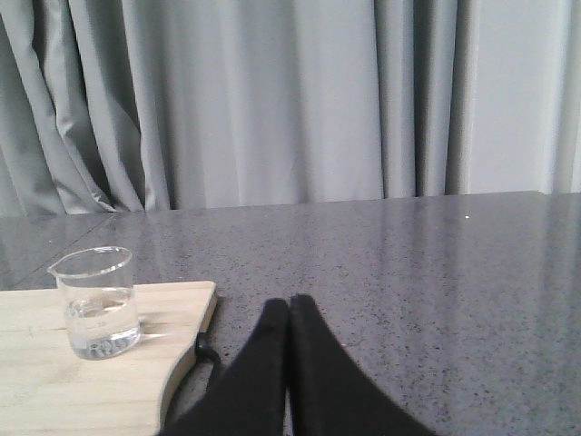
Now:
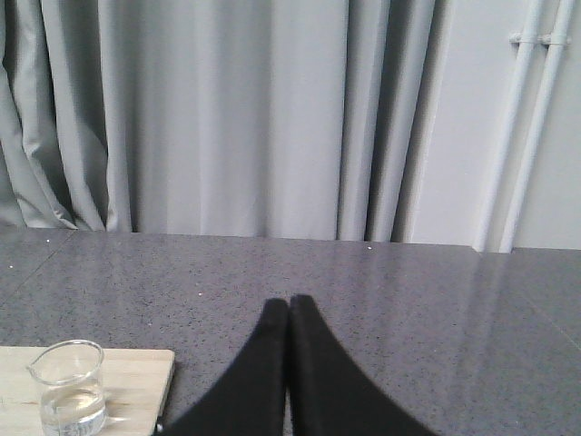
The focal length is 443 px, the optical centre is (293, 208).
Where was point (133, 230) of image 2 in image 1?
[172, 206]
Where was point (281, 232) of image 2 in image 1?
[324, 196]
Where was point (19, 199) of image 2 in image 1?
[58, 187]
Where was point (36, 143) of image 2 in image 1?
[69, 122]
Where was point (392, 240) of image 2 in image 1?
[446, 193]
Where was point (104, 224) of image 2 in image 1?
[143, 204]
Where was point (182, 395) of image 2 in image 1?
[227, 322]
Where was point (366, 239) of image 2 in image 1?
[417, 194]
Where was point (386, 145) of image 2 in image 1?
[427, 87]
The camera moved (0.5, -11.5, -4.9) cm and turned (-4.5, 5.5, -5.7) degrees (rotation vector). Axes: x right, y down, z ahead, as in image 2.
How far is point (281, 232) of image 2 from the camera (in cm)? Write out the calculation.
Same point in image 1: (324, 196)
Lens distortion: small
Corrected for the turn = (324, 196) rotated by (4.5, -5.5, 5.7) degrees = (284, 162)
Parallax in y = 162 - 232 = -70 px
Pixels from centre = 162 - 208 = -46 px
Depth = (focal length × move down - pixels from centre × move ahead) / parallax = (443 × (-11.5) - (-46) × (-4.9)) / (-70) = (-5094.5 - 225.4) / (-70) = -5319.9 / (-70) = 76.0 cm
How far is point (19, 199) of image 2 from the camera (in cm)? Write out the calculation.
Same point in image 1: (58, 187)
Lens distortion: small
Corrected for the turn = (58, 187) rotated by (4.5, -5.5, 5.7) degrees = (3, 123)
Parallax in y = 123 - 199 = -76 px
Pixels from centre = 123 - 208 = -85 px
Depth = (focal length × move down - pixels from centre × move ahead) / parallax = (443 × (-11.5) - (-85) × (-4.9)) / (-76) = (-5094.5 - 416.5) / (-76) = -5511 / (-76) = 72.5 cm
